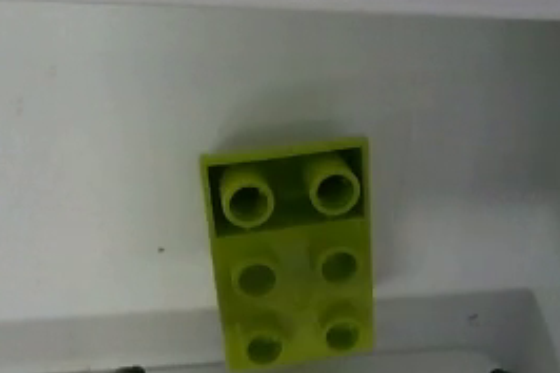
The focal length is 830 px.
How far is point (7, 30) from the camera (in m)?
0.144
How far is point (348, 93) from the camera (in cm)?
16.5
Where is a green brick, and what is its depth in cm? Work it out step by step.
Position in the image: (287, 209)
Endpoints: (213, 264), (368, 246)
Apparent size = √((368 - 213)² + (264 - 246)²) = 156 px
True size ≈ 3.0 cm
Distance from the camera = focal length · true size / apparent size = 830 · 3.0 / 156 = 16.0 cm
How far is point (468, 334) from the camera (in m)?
0.205
